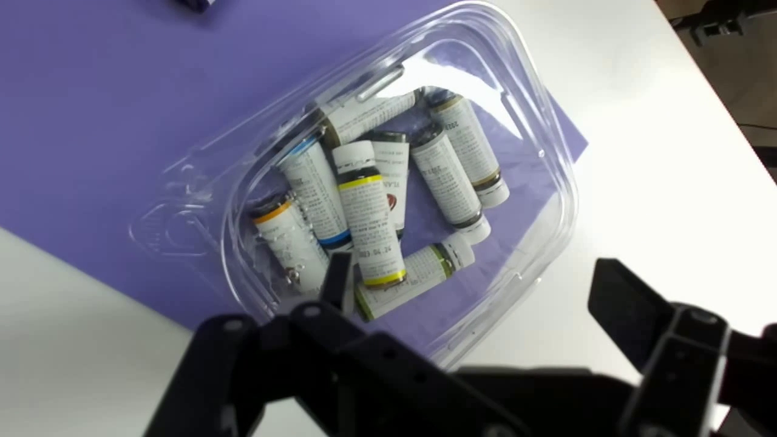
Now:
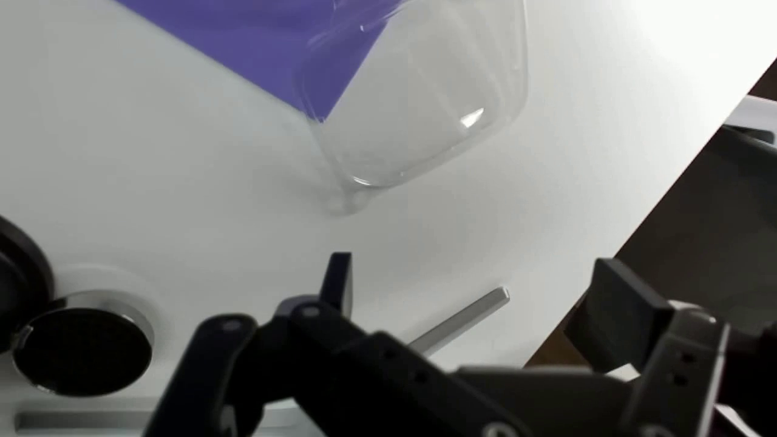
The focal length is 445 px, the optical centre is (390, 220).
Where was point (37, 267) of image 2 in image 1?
out of view
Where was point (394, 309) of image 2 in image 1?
out of view
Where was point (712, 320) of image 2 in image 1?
on the gripper
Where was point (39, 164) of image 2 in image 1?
out of view
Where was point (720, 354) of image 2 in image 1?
on the gripper
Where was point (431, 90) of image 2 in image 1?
hidden
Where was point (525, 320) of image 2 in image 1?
out of view
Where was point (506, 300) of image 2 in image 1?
out of view
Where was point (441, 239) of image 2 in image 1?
out of view
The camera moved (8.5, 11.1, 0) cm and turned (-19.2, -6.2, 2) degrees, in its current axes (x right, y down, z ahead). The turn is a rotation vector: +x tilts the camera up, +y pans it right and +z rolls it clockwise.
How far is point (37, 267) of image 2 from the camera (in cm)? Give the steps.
Match in image 1: out of view, so can't triangulate
Depth by eye ≈ 31.5 cm
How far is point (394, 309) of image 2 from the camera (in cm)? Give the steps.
Match in image 1: out of view, so can't triangulate
Depth by eye ≈ 45.2 cm
